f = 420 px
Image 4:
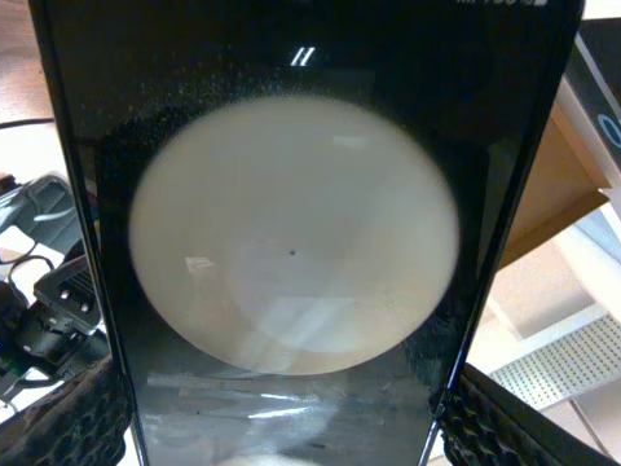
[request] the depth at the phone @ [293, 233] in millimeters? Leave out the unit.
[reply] 68
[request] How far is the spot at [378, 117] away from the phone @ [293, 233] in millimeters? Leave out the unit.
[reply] 22
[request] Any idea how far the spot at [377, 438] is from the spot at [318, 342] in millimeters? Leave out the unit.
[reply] 35
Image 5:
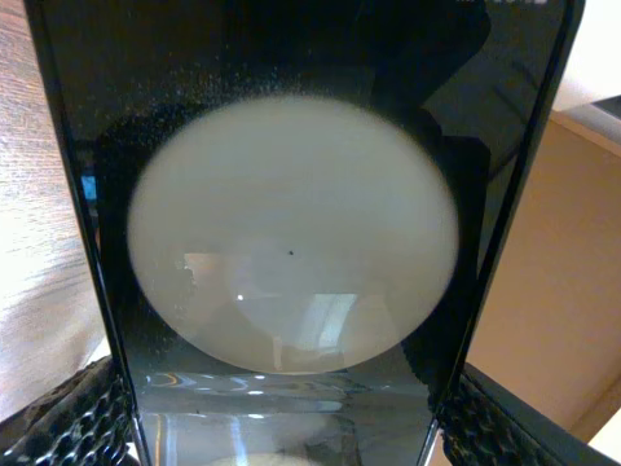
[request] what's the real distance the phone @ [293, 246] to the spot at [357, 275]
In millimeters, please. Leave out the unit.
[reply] 13
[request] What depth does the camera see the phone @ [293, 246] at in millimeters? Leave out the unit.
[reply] 73
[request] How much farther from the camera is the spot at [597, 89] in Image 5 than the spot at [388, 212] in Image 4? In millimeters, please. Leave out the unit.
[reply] 580
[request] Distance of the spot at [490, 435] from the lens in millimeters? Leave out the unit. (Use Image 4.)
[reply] 77
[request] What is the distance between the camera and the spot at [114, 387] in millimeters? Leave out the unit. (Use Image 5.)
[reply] 84
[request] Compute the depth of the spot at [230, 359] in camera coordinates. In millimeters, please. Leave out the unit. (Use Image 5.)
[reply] 84
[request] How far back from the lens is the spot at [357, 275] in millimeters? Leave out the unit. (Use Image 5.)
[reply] 76
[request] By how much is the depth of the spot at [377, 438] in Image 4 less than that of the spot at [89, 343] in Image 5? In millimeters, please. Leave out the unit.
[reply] 290
